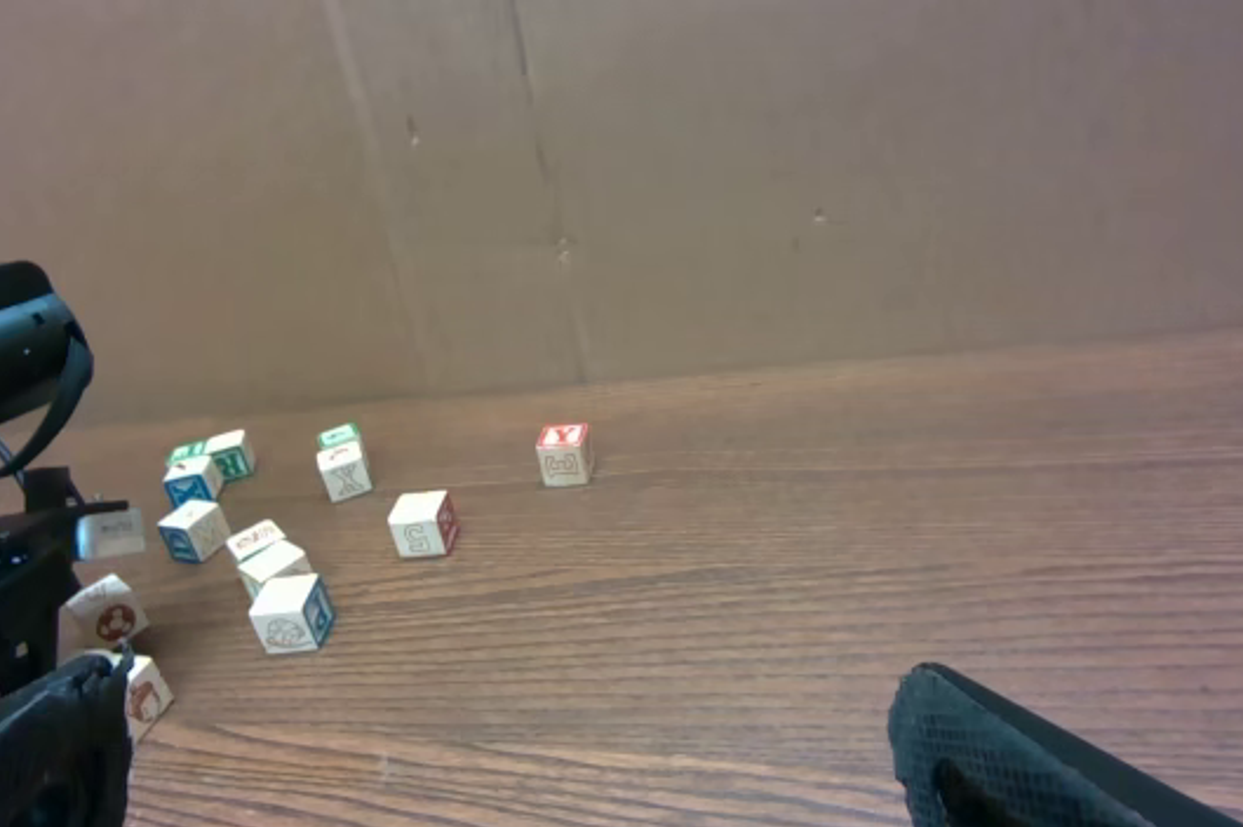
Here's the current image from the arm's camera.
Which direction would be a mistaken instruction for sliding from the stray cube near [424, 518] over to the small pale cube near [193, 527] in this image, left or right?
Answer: Right
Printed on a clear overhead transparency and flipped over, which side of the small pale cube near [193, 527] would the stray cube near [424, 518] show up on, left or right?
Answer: Left
